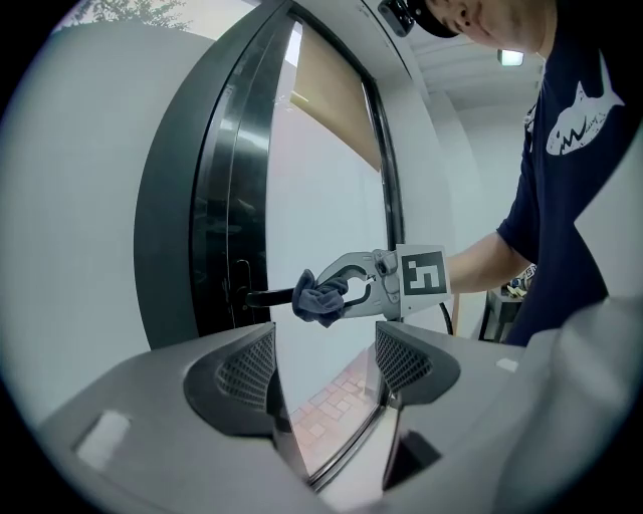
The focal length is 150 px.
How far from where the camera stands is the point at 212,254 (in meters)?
0.169

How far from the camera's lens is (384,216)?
0.754m

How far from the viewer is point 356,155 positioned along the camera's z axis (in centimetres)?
56.9

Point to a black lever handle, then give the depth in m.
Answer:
(263, 297), 0.212 m

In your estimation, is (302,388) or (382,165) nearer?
(302,388)

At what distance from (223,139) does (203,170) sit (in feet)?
0.210

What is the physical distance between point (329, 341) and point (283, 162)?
1.625 feet

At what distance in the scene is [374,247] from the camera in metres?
0.647

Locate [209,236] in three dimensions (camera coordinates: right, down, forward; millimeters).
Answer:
(-144, -23, 166)

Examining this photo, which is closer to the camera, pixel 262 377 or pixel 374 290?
pixel 262 377

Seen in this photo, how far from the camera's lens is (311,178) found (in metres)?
0.378

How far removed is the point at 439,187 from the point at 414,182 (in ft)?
0.480

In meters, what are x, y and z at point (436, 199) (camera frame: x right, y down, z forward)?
(0.626, -0.305, 0.696)

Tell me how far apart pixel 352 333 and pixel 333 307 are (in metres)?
0.383

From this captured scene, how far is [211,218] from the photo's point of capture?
168 millimetres

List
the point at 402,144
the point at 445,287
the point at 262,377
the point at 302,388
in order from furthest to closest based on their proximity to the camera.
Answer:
the point at 402,144
the point at 302,388
the point at 445,287
the point at 262,377

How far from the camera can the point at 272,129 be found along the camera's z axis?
28.1 cm

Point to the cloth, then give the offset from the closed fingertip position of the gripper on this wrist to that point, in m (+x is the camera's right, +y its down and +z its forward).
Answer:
(319, 301), offset (-0.012, 0.012, 0.092)

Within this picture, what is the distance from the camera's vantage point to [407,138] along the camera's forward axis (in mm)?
748
